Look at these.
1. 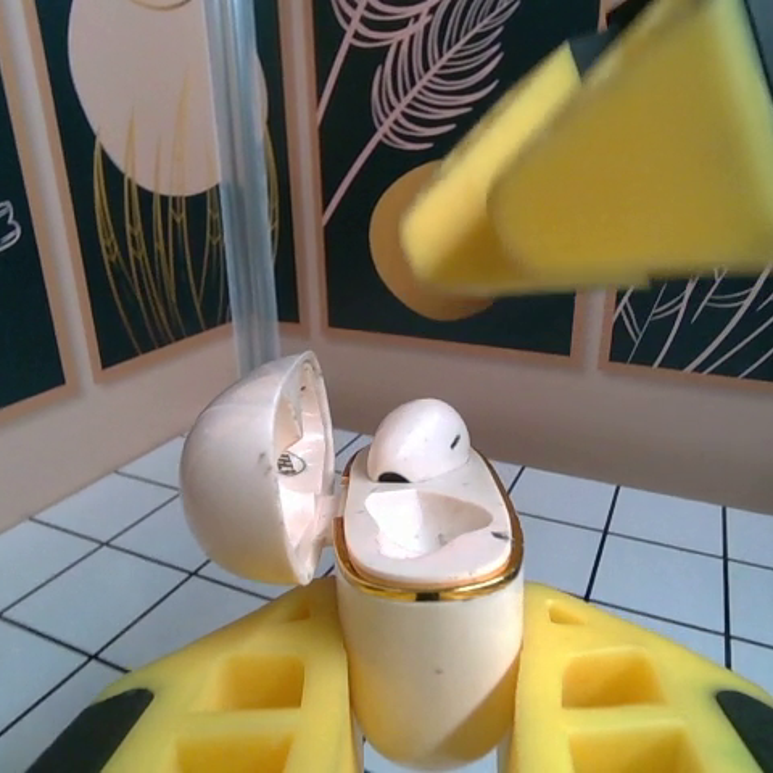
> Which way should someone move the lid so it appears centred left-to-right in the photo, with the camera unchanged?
Right
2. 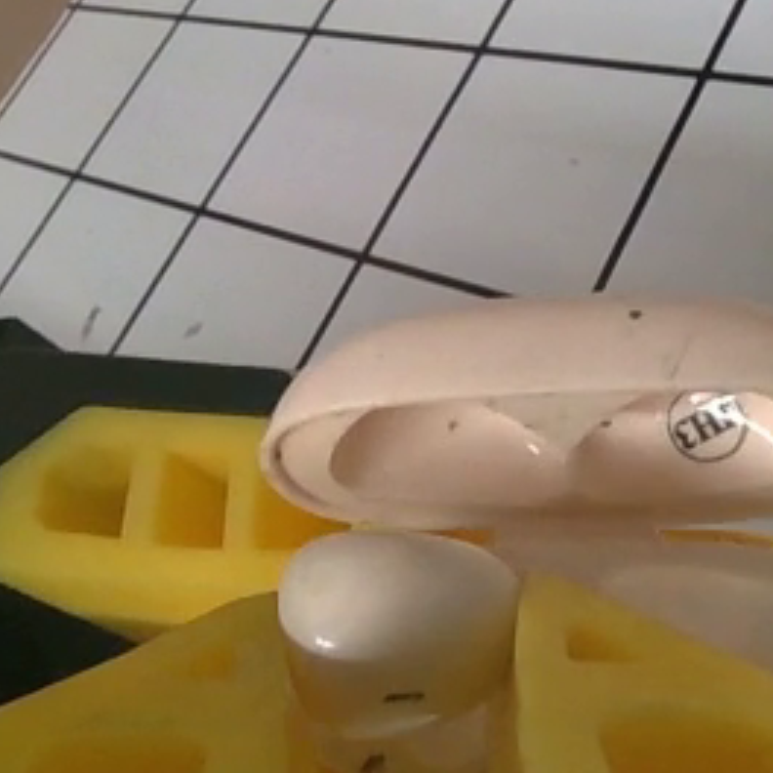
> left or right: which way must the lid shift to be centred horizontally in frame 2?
Left
